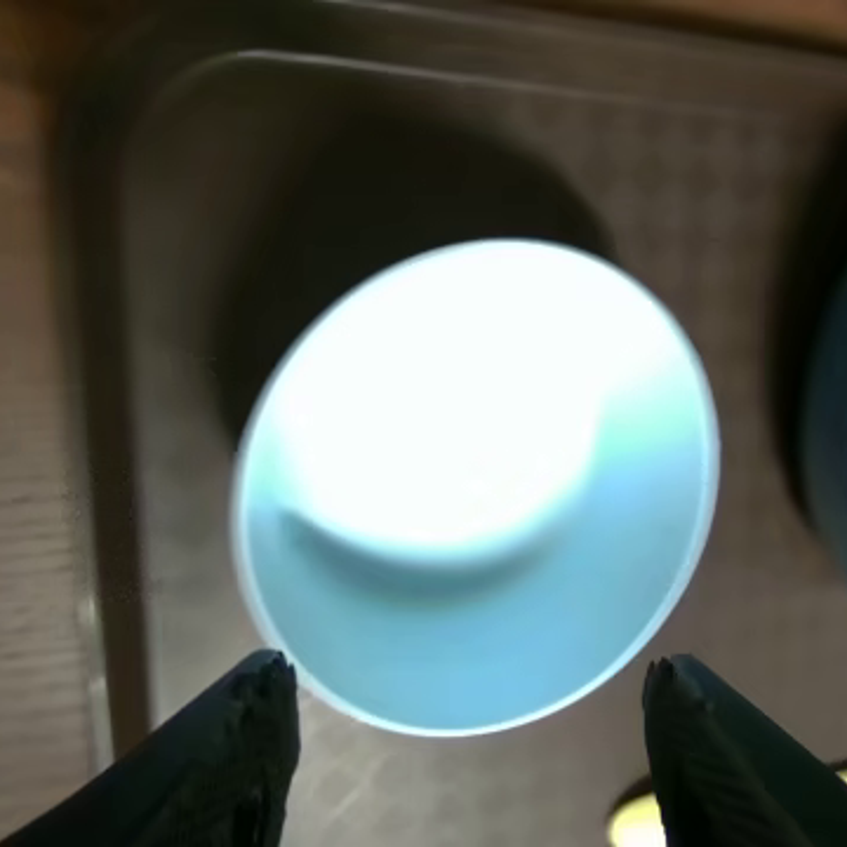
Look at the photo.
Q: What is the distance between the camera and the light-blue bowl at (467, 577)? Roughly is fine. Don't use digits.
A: Twenty-three centimetres.
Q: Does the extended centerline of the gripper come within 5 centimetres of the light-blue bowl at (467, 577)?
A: No.
